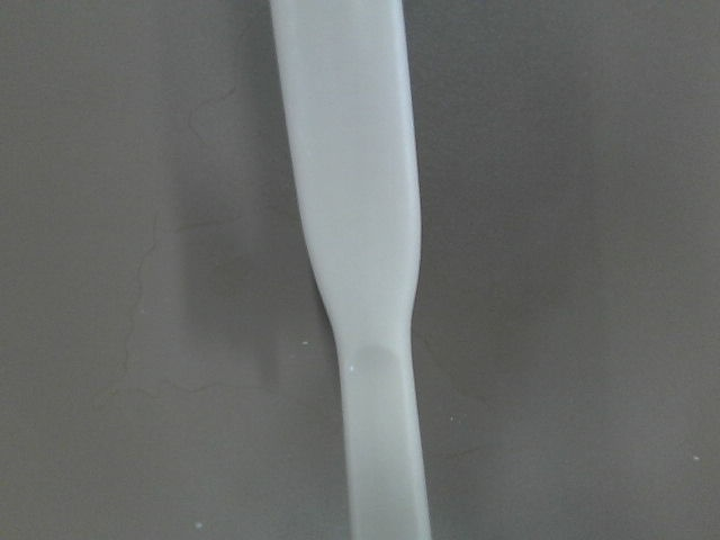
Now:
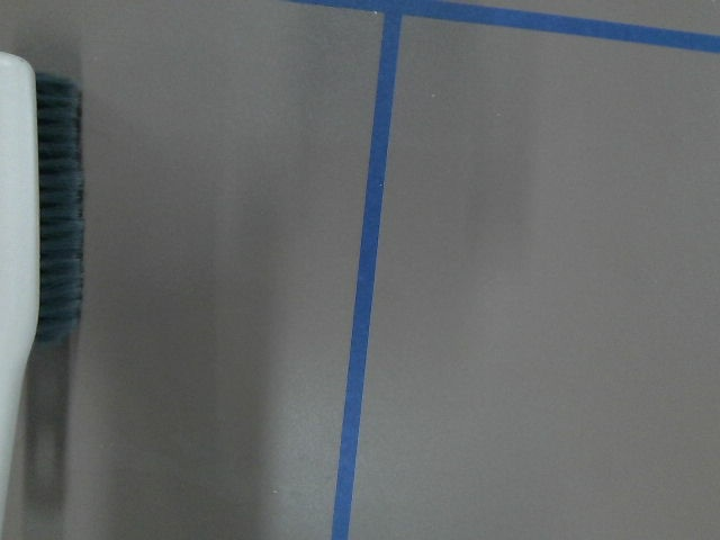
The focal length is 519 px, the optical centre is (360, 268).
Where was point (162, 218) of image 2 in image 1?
[498, 84]
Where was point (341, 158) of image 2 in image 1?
out of view
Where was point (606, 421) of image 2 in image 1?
out of view
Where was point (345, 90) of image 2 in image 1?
out of view
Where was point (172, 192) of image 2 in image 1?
[511, 43]
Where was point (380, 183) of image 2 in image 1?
out of view
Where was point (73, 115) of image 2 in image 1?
out of view
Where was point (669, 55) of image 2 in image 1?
out of view
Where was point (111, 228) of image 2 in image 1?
[426, 110]
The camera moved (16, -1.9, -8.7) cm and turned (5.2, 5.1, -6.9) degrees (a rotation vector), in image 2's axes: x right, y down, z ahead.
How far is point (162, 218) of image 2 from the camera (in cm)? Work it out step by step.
Match in image 1: (498, 84)
Lens distortion: small
With the camera's turn undone = (498, 84) rotated by (-5.2, -5.1, 6.9) degrees = (464, 153)
Shift in x = 464 − 162 = 302 px
Pixels from centre = 464 − 360 = 104 px
Depth = (focal length × move right − pixels from centre × move ahead) ÷ shift = (519 × 16 − 104 × (-8.7)) ÷ 302 = (8304 − (-904.8)) ÷ 302 = 9208.8 ÷ 302 = 30.5 cm
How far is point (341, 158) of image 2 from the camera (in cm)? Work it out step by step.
Match in image 1: out of view, so can't triangulate
Depth by eye ≈ 30.6 cm
